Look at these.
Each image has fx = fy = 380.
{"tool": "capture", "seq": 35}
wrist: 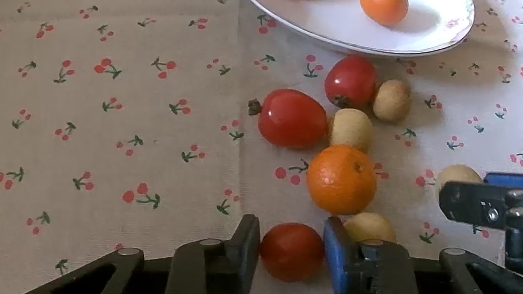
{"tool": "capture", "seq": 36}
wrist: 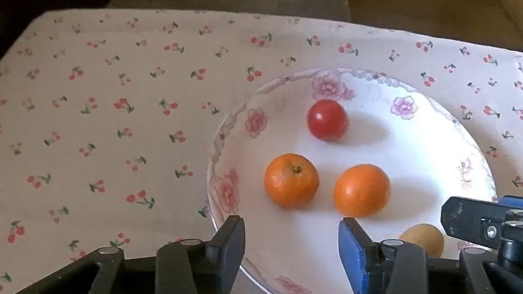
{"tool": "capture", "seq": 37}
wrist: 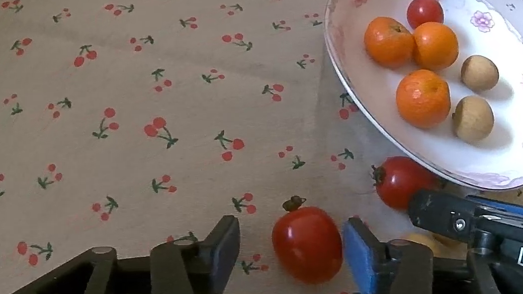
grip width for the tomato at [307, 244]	3.3 centimeters
